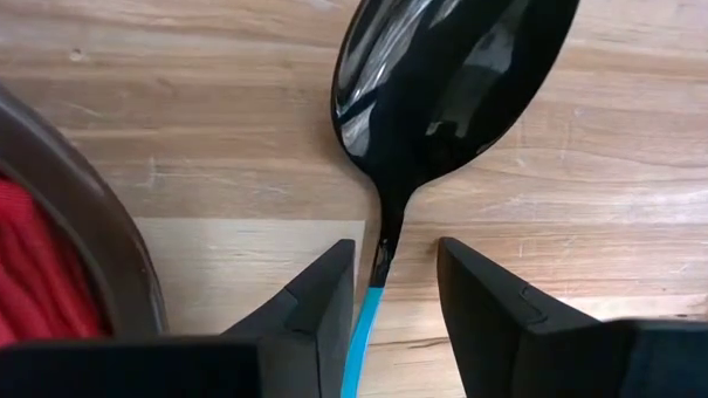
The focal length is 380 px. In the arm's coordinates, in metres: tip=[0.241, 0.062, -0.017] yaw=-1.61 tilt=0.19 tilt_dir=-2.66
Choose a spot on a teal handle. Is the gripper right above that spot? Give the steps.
Teal handle: pixel (369, 309)
Going straight down, the gripper lands at: (389, 248)
Error right in the picture ≈ -0.005 m
Error up in the picture ≈ -0.024 m
Picture right, in the arm's axes = (cos(yaw), sin(yaw)) = (cos(-1.61), sin(-1.61)) = (-0.039, -0.999)
Picture up, in the arm's axes = (-sin(yaw), cos(yaw)) = (0.999, -0.039)
Move = error right * picture right + error up * picture up = -0.005 * (-0.039, -0.999) + (-0.024) * (0.999, -0.039) = (-0.024, 0.006) m
Goal = tip + move = (0.241, 0.062) + (-0.024, 0.006) = (0.217, 0.068) m
Distance to move = sqrt((-0.024)^2 + 0.006^2) = 0.025 m
Lined up (within 0.02 m)? 0.025 >= 0.02, so no
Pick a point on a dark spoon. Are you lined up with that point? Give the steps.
Dark spoon: pixel (455, 39)
Going straight down, the gripper lands at: (389, 248)
Error right in the picture ≈ 0.010 m
Error up in the picture ≈ 0.059 m
Picture right, in the arm's axes = (cos(yaw), sin(yaw)) = (cos(-1.61), sin(-1.61)) = (-0.039, -0.999)
Picture up, in the arm's axes = (-sin(yaw), cos(yaw)) = (0.999, -0.039)
Move = error right * picture right + error up * picture up = 0.010 * (-0.039, -0.999) + 0.059 * (0.999, -0.039) = (0.059, -0.012) m
Goal = tip + move = (0.241, 0.062) + (0.059, -0.012) = (0.300, 0.050) m
Distance to move = sqrt(0.059^2 + (-0.012)^2) = 0.060 m
Lined up (within 0.02 m)? 0.060 >= 0.02, so no
